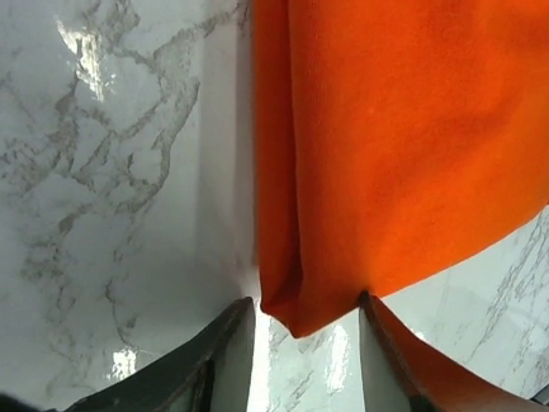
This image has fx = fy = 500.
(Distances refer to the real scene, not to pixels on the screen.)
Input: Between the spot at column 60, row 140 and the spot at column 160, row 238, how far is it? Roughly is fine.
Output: 3cm.
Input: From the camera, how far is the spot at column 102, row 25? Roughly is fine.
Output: 10cm.
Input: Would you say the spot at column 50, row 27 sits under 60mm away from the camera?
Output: Nope.
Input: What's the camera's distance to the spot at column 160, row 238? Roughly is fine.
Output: 13cm.
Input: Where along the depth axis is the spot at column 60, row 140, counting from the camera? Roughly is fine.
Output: 10cm.
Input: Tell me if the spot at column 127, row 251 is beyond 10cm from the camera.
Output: Yep.
